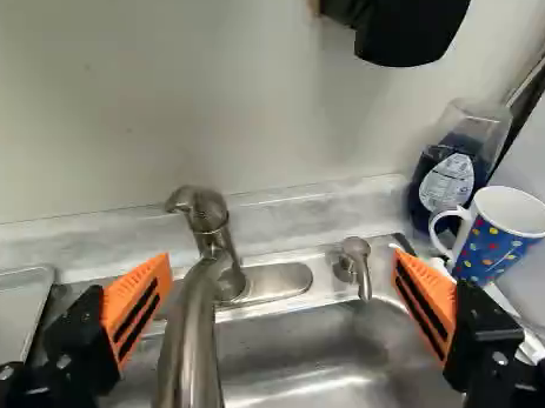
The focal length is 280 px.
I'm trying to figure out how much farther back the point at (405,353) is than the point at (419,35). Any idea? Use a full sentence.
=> The depth of the point at (405,353) minus the depth of the point at (419,35) comes out to 194 mm.
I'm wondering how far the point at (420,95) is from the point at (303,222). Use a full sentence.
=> distance from the point at (303,222) to the point at (420,95) is roughly 255 mm
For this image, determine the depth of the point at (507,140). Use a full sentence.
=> The photo places the point at (507,140) at a depth of 379 mm.
